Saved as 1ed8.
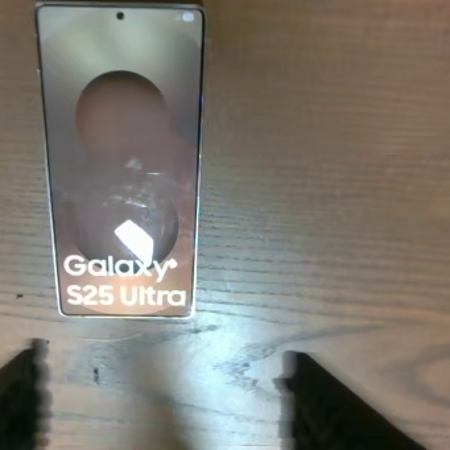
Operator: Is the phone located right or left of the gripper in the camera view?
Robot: left
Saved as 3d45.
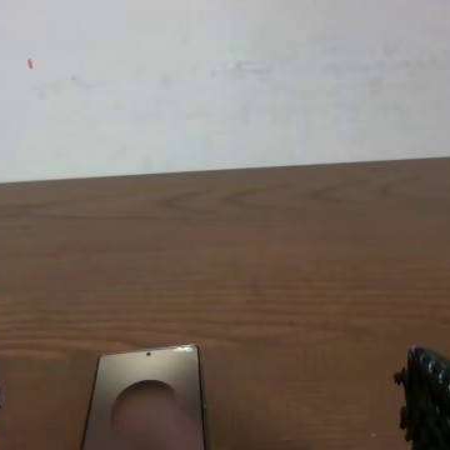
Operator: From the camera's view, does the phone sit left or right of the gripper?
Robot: left
